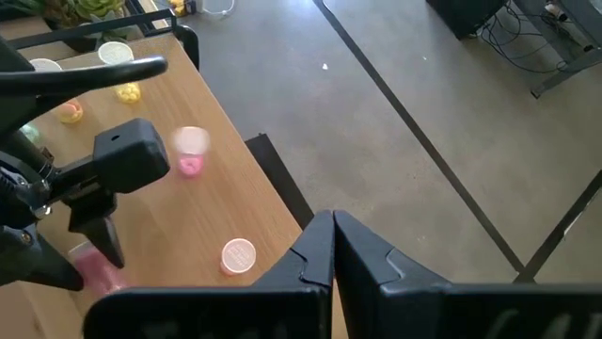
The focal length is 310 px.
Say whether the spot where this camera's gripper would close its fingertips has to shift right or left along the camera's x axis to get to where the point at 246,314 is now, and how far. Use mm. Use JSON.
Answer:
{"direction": "left", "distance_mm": 18}

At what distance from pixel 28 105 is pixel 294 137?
1.378 meters

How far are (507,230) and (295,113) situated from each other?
4.671 feet

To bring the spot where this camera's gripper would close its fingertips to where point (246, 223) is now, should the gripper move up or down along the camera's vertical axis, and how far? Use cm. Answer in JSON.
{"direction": "down", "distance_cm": 3.6}

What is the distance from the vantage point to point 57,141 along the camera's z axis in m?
0.279

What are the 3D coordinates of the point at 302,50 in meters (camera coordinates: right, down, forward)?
(-0.027, -0.693, 1.765)

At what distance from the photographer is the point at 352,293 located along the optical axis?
0.265 ft

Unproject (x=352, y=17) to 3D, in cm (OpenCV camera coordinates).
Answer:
(30.1, -101.6, 202.0)

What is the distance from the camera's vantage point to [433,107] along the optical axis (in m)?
1.958

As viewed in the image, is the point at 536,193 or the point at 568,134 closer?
the point at 536,193

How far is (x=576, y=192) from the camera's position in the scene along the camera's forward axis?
214.7cm

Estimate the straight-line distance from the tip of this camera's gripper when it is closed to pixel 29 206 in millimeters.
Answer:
194

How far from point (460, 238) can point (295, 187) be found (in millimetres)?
1206

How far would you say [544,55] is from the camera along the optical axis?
8.778 ft

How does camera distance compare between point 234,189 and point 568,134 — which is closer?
point 234,189

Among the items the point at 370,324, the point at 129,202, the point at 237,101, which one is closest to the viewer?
the point at 370,324

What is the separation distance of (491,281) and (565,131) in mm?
1586

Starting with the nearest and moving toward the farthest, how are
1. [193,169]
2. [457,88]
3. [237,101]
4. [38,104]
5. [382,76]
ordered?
1. [38,104]
2. [193,169]
3. [237,101]
4. [382,76]
5. [457,88]

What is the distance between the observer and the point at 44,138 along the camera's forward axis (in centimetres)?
27.7

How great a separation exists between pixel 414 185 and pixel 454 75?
101.6 cm

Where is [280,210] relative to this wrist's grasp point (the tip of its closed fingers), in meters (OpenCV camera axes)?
(-0.039, 0.025, 0.218)

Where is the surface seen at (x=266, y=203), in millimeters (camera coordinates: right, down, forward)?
(-43, 36, 324)

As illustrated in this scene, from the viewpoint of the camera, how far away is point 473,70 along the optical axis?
2.264 metres

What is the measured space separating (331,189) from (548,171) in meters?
1.719

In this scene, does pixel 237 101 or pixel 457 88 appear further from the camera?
pixel 457 88

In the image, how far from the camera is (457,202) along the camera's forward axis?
1.733 meters

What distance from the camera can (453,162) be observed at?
184.2cm
